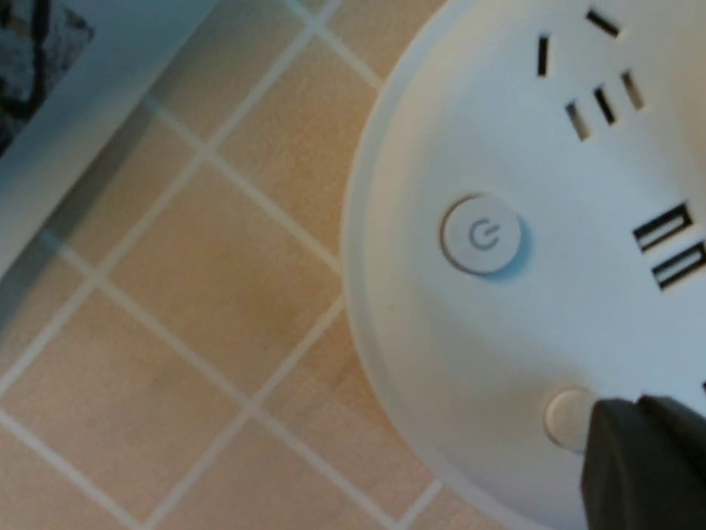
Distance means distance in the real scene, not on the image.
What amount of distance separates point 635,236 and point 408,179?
0.044 m

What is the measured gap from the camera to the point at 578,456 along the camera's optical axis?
12.5 centimetres

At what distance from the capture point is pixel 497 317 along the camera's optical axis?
124mm

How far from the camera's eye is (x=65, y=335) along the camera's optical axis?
15.0cm

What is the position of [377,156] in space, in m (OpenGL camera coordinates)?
(0.005, 0.020, -0.125)

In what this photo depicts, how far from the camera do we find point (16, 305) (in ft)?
0.490

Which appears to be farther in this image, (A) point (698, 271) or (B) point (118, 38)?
(B) point (118, 38)

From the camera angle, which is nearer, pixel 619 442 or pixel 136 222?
pixel 619 442

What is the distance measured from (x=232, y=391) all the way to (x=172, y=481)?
0.079 feet

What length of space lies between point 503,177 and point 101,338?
0.308 ft

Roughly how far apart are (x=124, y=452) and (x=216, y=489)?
0.073 ft

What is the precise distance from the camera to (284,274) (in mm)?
152

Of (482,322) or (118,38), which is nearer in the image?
(482,322)

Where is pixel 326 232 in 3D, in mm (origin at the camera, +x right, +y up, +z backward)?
(-6, 7, -152)

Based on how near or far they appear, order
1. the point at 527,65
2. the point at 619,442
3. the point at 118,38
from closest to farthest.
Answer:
the point at 619,442, the point at 527,65, the point at 118,38

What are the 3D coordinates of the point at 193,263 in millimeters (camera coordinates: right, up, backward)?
(-36, 0, -151)

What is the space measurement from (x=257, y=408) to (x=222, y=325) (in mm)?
21

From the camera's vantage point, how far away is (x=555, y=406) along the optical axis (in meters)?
0.124

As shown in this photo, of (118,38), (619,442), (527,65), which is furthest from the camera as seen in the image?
(118,38)

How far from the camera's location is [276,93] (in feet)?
0.494

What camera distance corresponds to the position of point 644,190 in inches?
4.88

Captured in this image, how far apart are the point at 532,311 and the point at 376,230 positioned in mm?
33

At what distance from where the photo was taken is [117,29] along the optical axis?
0.483 ft
